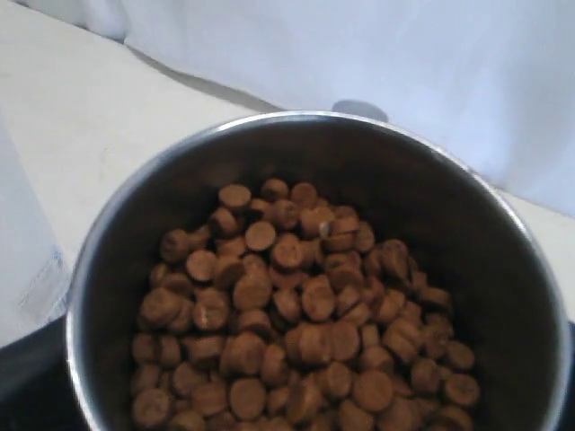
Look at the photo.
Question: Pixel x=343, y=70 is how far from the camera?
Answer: ~42.2 cm

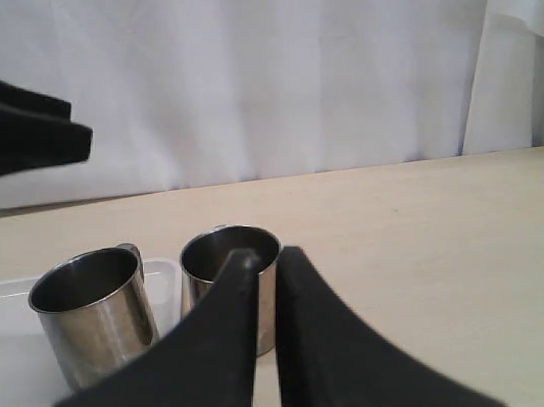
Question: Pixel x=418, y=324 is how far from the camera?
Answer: ~43.7 cm

